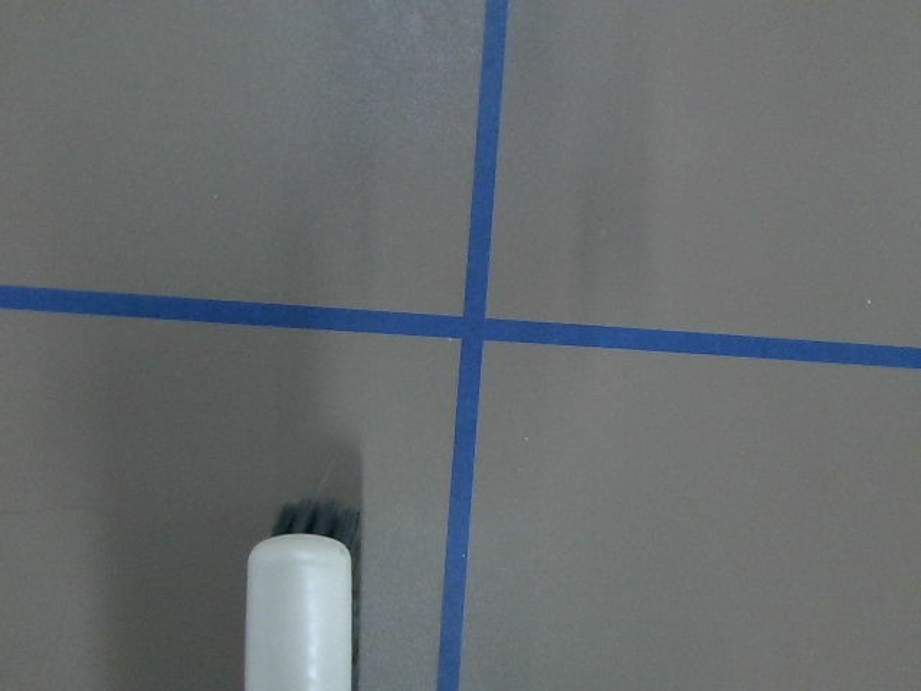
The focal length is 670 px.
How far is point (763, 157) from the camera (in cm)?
30.6
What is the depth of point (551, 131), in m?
0.298
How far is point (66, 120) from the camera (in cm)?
28.2
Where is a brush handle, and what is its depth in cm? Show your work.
Position in the image: (298, 575)
Edge pixels: (246, 612), (350, 612)
Size in the image = 350 - 246 = 104 px
True size ~ 3.7 cm
Depth = focal length * true size / size in the image = 670 * 3.7 / 104 = 23.8 cm
